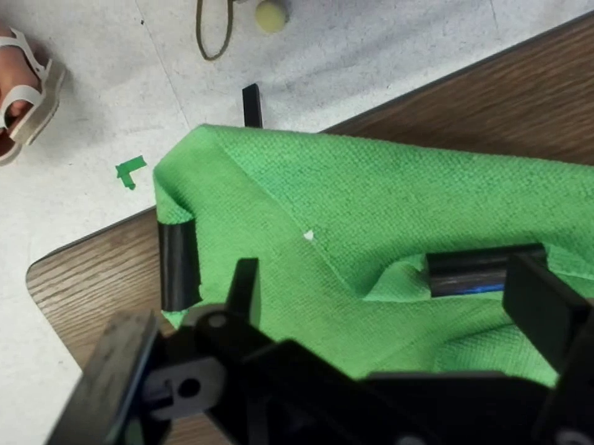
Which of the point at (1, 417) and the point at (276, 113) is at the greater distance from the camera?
The point at (1, 417).

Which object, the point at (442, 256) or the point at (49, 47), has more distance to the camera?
The point at (49, 47).

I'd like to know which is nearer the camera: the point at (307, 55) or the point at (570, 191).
The point at (570, 191).

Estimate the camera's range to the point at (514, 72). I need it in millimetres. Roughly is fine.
168 mm.

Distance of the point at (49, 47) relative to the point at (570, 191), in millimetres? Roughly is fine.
1017 mm.

